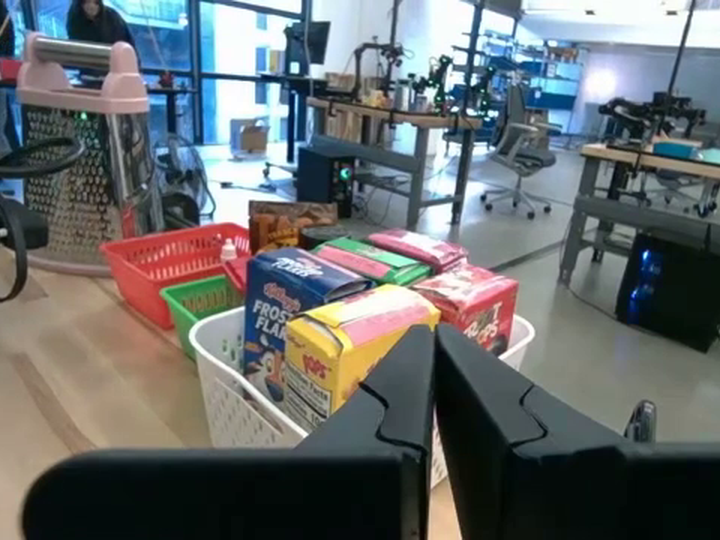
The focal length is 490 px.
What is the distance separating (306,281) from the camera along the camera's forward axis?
0.272 m

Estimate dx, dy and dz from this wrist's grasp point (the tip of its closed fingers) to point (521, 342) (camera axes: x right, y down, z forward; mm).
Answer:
(90, 31, 213)

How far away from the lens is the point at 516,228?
10.378 ft

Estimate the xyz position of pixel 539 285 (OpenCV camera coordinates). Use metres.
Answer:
(0.889, 0.078, 2.347)

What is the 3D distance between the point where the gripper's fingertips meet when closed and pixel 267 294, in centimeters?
19.6

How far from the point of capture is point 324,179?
317.2 centimetres

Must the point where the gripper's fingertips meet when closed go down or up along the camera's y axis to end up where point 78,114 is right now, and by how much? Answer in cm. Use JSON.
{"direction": "up", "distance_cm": 18.1}

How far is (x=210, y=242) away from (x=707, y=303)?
1951 mm

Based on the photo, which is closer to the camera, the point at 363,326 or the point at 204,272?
the point at 363,326

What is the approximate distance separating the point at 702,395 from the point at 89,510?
1.972 metres

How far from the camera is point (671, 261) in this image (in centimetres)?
184.2

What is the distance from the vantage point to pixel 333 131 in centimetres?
346.3

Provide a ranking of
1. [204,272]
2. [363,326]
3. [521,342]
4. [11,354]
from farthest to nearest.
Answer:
[204,272], [11,354], [521,342], [363,326]

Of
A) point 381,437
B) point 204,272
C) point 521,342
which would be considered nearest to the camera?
point 381,437

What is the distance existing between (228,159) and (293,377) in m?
3.918

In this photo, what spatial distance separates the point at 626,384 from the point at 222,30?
360.8cm

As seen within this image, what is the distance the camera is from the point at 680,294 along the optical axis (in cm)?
184.4

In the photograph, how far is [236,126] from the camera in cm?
398.5

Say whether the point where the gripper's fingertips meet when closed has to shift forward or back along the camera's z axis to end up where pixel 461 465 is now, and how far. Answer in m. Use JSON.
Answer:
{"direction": "back", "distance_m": 0.029}

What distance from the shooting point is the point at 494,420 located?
0.208ft

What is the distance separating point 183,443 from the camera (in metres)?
0.329

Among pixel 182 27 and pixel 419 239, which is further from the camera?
pixel 182 27

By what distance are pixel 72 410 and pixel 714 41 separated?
4.442 m

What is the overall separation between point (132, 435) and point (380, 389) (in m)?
0.314

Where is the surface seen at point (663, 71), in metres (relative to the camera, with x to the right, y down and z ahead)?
(2.274, -1.488, 3.447)

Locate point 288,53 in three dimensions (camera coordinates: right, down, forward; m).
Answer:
(-0.503, -1.553, 3.525)

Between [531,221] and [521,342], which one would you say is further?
[531,221]
